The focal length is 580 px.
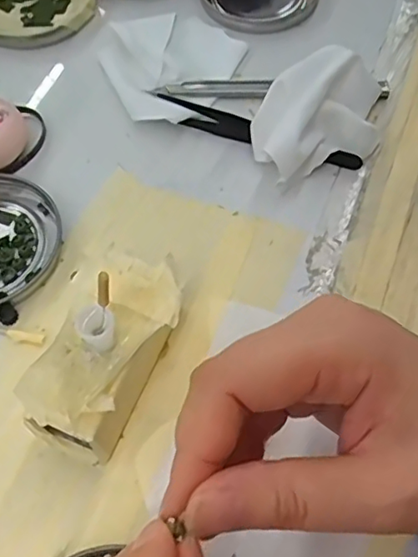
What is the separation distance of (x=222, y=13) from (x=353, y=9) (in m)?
0.086

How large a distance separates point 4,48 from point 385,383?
323mm

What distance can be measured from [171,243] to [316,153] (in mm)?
91

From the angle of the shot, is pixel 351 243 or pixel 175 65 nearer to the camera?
pixel 351 243

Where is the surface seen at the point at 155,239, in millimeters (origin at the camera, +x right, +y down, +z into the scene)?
(-27, -20, 298)

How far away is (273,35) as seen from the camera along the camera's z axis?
36.7 cm

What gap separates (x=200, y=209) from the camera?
30.7 centimetres

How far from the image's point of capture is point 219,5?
1.268 feet

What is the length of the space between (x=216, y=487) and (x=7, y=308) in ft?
0.525

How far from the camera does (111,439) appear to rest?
24.4 cm

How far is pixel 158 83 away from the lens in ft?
1.132

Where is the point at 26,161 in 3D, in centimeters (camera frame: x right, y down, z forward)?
(-9.9, -6.3, 32.2)

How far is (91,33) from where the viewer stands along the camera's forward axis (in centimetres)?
36.6

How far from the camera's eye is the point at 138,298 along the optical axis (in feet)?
0.791

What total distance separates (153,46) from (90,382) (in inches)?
8.54

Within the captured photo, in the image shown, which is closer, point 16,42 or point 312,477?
point 312,477

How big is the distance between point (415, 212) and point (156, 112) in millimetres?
152

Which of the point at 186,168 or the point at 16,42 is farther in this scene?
the point at 16,42

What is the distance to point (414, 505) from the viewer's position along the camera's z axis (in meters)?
0.160

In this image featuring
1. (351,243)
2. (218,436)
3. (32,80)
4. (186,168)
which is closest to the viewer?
(218,436)

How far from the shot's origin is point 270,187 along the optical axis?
0.309m

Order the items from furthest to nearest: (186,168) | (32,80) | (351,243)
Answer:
(32,80) > (186,168) > (351,243)

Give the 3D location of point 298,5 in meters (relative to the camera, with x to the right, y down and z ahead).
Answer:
(0.057, -0.173, 0.375)
